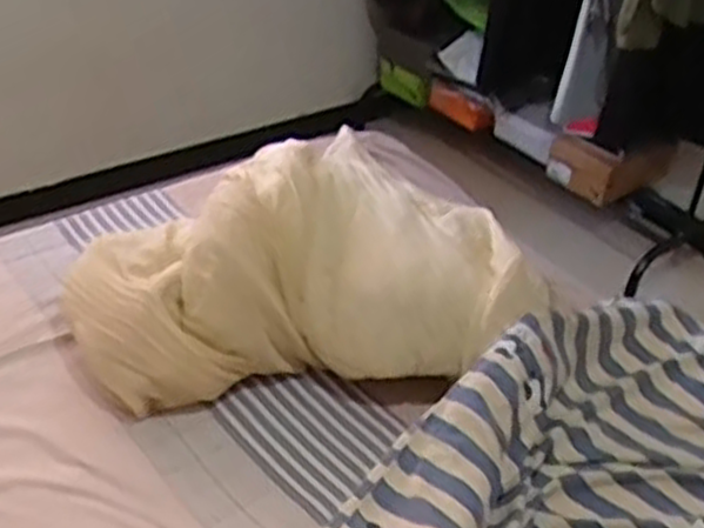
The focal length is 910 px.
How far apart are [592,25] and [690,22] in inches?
9.85

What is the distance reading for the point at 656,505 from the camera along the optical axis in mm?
1281

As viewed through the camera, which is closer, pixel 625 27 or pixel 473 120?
pixel 625 27

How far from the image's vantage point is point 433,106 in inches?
110.44

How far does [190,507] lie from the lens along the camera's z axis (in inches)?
50.76

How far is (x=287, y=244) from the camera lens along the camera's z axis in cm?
145.0

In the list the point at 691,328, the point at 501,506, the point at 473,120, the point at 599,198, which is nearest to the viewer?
the point at 501,506

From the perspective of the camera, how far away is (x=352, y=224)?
1519 mm

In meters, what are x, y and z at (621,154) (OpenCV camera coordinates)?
(0.714, -0.290, 2.367)

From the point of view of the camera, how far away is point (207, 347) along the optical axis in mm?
1387

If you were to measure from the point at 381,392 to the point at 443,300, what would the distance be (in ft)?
0.63

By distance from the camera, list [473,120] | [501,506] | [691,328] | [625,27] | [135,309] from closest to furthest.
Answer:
1. [501,506]
2. [135,309]
3. [691,328]
4. [625,27]
5. [473,120]

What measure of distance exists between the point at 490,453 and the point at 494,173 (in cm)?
165.8

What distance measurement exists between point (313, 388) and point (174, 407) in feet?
0.73

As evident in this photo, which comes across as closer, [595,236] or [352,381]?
[352,381]

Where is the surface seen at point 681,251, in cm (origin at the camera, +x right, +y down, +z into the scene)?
(88.3, -3.5, 238.1)

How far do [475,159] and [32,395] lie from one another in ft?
5.59

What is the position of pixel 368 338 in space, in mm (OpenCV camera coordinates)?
(26, 115, 1414)

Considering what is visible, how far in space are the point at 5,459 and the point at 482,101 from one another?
5.644 feet

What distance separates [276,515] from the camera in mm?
1275

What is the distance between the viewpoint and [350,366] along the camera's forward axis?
145.0 centimetres

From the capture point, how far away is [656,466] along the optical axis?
133.9cm

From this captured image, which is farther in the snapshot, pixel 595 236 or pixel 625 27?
pixel 595 236
